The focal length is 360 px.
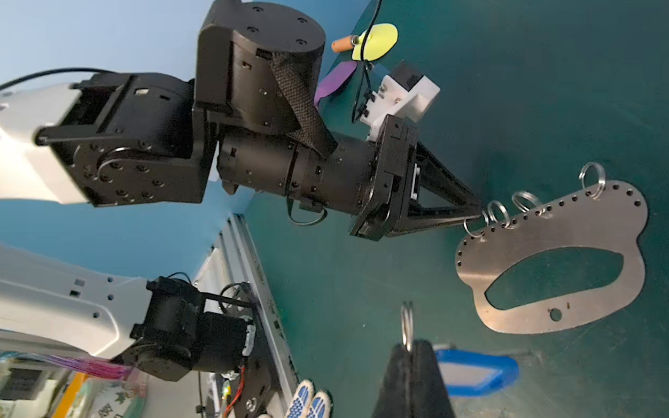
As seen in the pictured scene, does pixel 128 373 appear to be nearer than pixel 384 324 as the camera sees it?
No

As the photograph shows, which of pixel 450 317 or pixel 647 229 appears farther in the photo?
pixel 450 317

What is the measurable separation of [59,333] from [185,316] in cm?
10.2

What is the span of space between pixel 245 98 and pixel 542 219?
226 mm

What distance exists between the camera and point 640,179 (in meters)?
0.207

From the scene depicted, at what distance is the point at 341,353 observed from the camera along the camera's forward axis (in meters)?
0.396

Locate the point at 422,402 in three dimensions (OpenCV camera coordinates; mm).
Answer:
(18, 35, 75)

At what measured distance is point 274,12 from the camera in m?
0.214

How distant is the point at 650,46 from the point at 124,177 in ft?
1.241

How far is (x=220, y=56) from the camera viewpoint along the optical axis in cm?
20.7

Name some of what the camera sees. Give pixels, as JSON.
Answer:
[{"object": "blue tag", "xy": [480, 374]}, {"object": "keys", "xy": [448, 363]}, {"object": "keyring", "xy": [593, 178]}, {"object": "wire ring", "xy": [496, 214]}, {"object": "little ring", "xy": [407, 320]}]

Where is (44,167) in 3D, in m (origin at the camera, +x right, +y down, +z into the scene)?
(-0.167, -0.027, 0.253)

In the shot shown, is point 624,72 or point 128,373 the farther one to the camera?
point 128,373

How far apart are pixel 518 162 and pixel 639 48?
125mm

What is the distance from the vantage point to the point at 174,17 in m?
0.630

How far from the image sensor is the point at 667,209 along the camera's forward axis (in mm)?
191

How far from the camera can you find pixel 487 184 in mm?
308

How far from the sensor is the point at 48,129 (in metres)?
0.239
